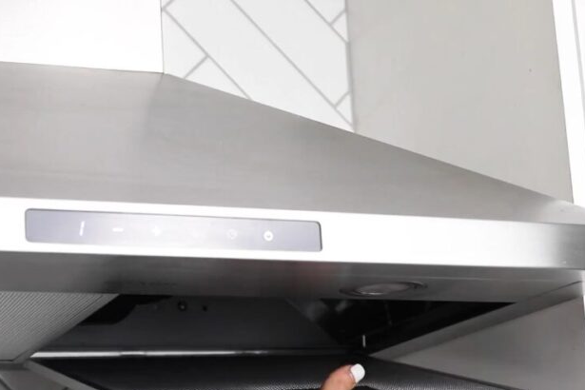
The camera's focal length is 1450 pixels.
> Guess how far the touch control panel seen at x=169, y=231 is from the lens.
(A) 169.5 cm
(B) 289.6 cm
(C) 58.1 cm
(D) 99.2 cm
D
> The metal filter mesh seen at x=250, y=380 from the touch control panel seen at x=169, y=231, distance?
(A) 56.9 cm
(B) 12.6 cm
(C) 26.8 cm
C
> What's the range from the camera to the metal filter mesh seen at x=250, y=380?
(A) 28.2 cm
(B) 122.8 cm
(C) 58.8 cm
B
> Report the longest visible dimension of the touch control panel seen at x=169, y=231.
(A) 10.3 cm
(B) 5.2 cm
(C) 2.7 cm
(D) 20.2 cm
D
